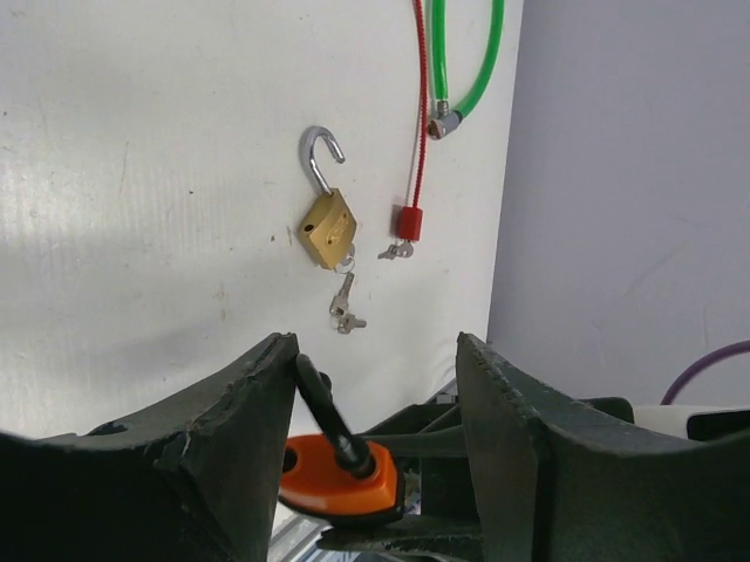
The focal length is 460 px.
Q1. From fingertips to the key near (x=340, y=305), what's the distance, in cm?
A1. approximately 23.5 cm

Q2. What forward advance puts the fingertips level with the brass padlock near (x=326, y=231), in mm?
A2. approximately 156 mm

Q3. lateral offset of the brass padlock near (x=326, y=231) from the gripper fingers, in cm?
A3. left by 3.7 cm

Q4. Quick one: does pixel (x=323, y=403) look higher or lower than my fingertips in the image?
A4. lower

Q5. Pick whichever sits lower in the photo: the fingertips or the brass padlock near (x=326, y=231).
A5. the fingertips

